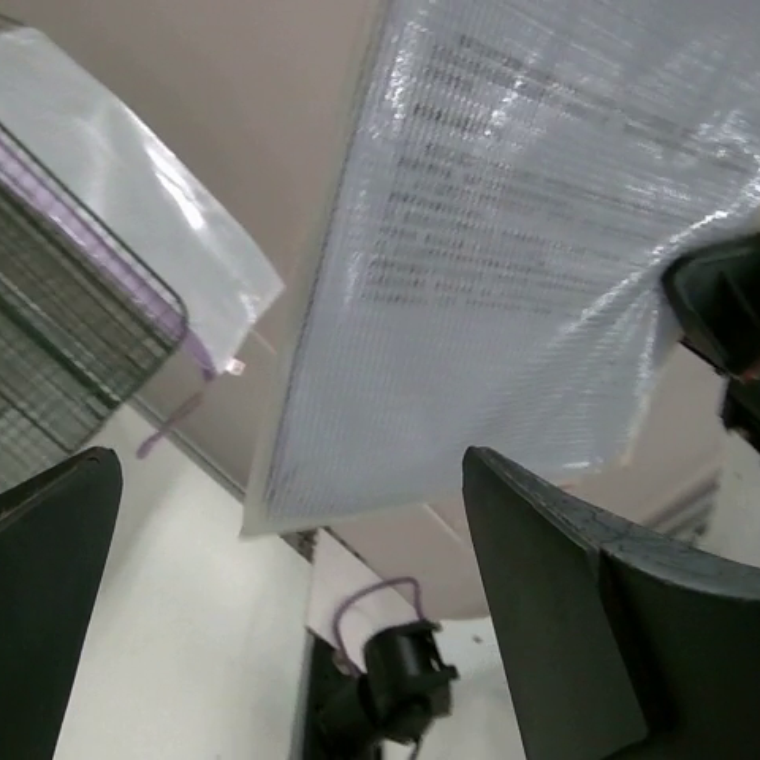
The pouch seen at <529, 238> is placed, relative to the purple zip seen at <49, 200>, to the right in this shot.
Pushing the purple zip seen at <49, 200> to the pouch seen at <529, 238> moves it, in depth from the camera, closer
